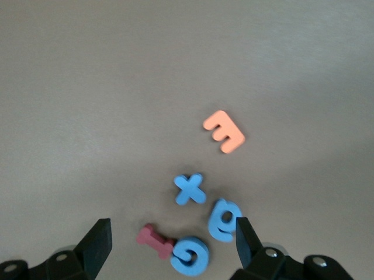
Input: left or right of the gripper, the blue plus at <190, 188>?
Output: right
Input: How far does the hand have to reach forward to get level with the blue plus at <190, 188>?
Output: 27 mm
